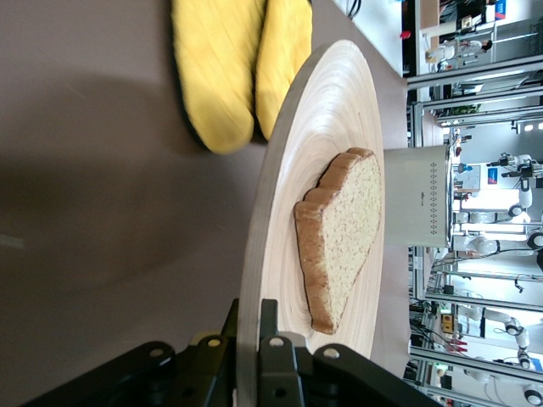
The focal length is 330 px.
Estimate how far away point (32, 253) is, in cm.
17.7
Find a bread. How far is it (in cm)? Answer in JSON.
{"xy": [338, 215], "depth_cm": 23.0}
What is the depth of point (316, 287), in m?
0.233
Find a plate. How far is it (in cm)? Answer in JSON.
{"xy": [328, 116], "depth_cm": 22.6}
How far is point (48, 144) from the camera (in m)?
0.184
